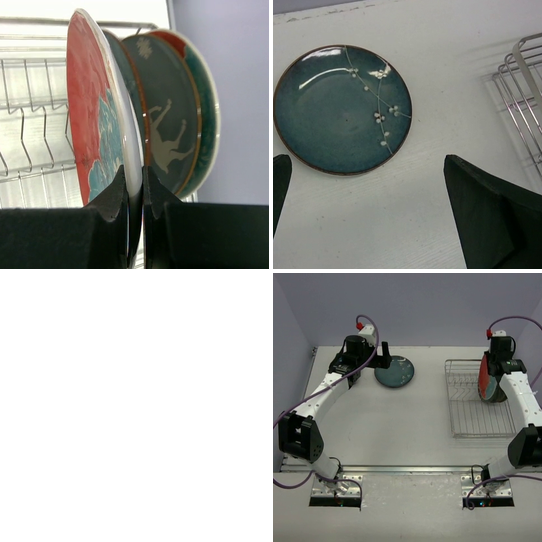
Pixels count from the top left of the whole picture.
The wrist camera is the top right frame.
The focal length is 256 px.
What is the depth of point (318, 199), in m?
0.370
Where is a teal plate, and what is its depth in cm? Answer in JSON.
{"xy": [342, 109], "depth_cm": 39.6}
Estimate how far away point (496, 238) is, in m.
0.086
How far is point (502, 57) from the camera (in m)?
0.500
